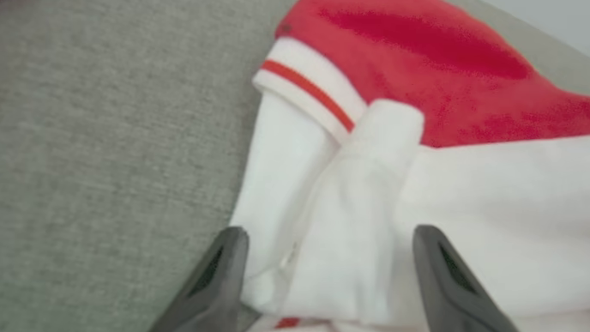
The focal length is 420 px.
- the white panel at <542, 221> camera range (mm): 104
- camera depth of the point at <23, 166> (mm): 96
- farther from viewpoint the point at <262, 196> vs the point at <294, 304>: point at <262, 196>
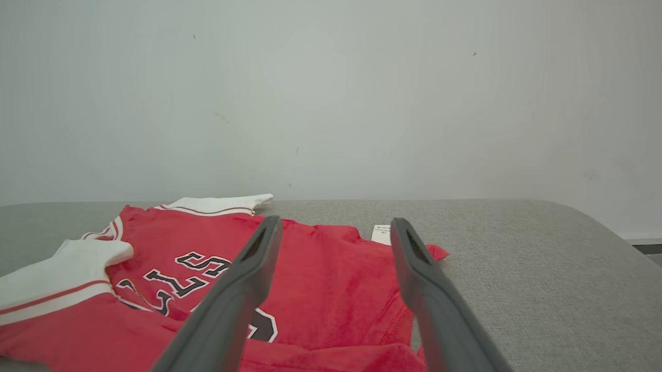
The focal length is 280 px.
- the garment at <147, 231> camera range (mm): 334
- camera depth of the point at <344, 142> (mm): 639
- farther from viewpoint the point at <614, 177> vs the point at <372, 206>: point at <614, 177>
